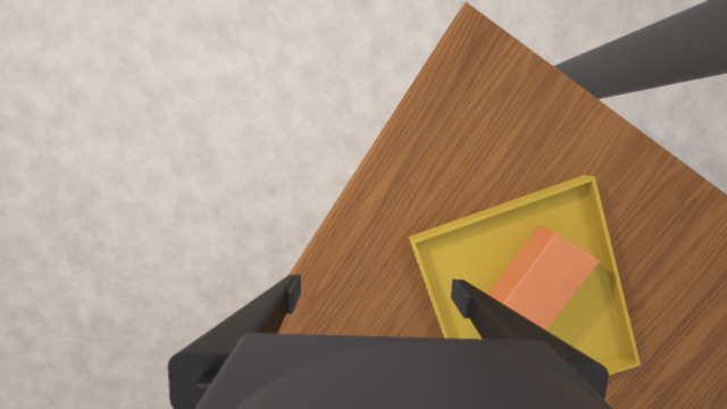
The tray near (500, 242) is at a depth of 262 mm.
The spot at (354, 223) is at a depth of 262 mm.
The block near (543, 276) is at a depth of 241 mm.
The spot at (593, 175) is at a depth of 257 mm.
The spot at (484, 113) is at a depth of 248 mm.
